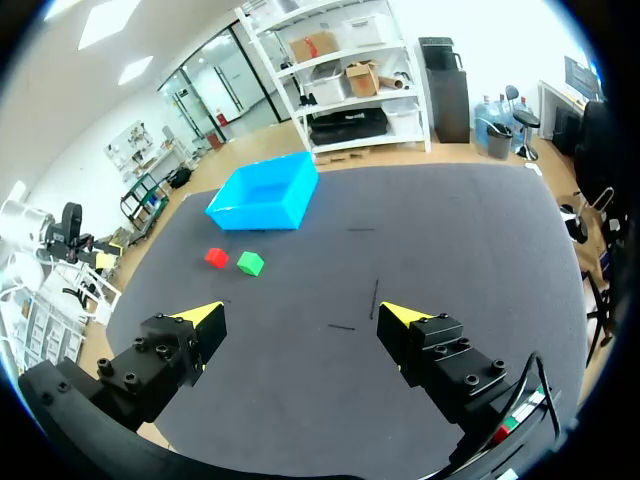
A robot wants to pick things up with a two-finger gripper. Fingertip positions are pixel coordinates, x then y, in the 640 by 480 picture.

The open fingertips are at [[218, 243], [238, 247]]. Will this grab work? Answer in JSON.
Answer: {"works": false, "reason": "misses"}

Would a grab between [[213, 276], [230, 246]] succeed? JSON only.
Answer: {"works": true}

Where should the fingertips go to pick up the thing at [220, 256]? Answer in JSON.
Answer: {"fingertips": [[210, 269], [227, 249]]}

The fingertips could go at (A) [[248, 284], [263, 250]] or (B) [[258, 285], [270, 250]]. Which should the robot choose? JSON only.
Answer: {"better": "A", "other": "slips"}

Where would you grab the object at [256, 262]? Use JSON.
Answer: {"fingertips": [[235, 271], [272, 263]]}

